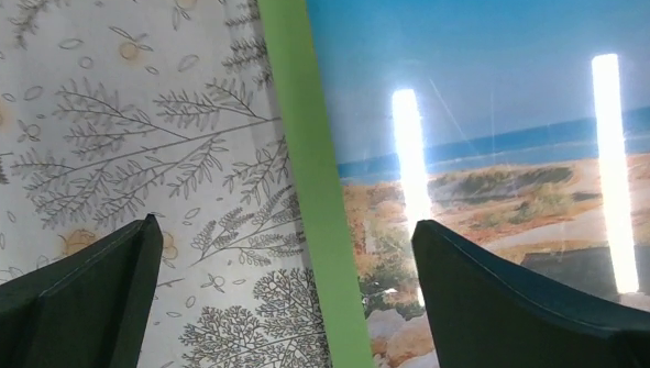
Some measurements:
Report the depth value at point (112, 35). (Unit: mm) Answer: 219 millimeters
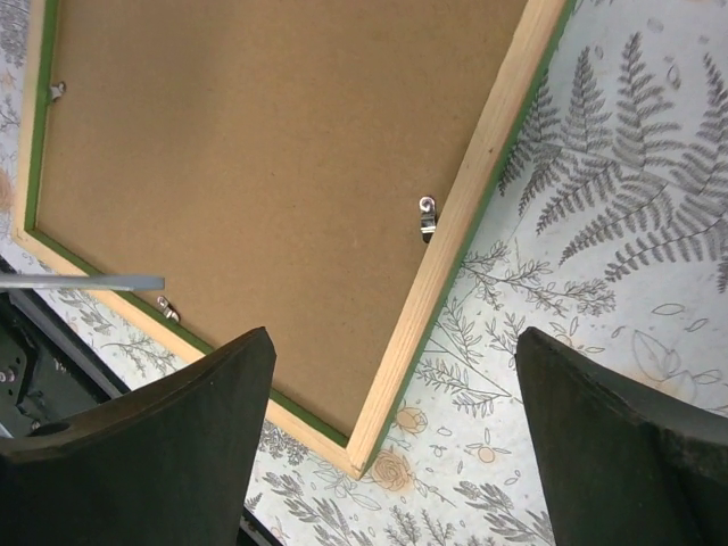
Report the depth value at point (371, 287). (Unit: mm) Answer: 267 millimeters
